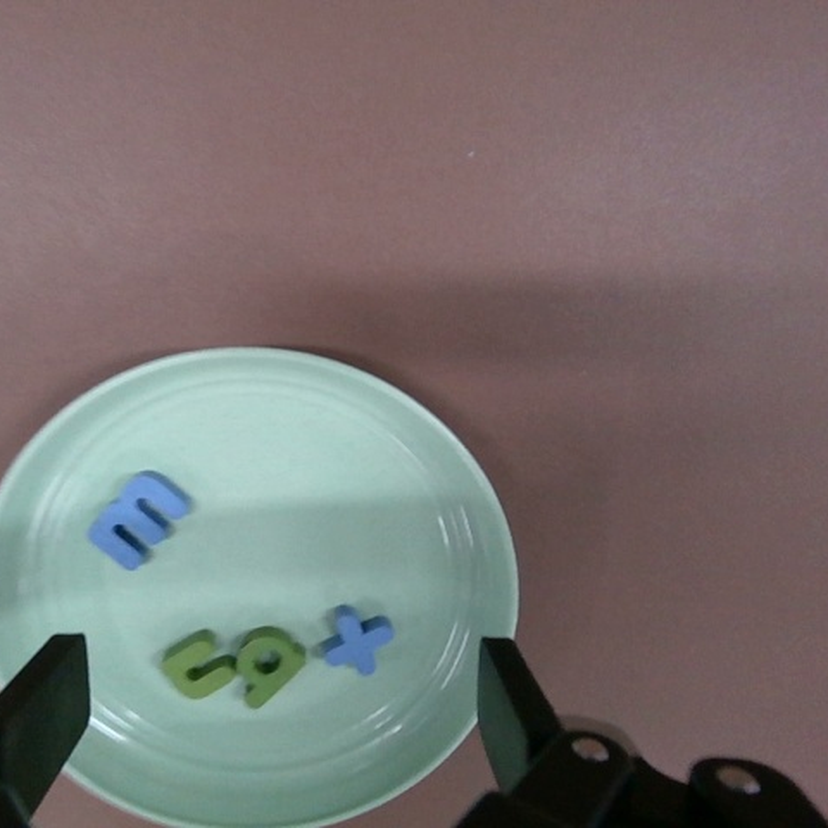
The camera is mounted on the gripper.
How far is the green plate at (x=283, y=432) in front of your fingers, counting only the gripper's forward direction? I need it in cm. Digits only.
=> 9.5
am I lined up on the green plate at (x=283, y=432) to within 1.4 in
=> no
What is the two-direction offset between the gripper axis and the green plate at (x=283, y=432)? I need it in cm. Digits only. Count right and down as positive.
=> (-0.5, -5.0)
